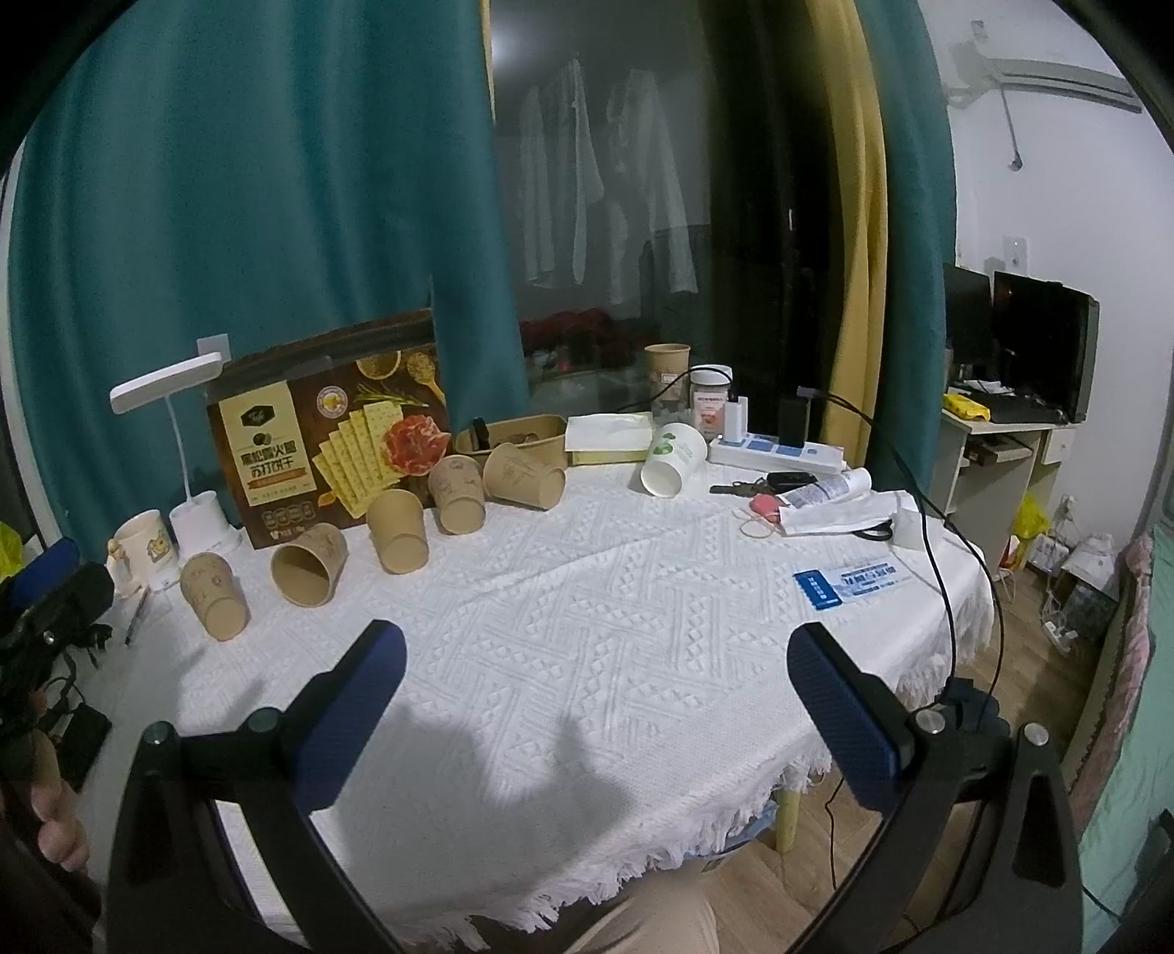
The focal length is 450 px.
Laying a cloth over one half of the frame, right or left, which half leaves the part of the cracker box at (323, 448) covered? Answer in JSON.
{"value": "left"}
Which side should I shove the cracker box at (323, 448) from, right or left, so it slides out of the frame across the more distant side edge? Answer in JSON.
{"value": "left"}
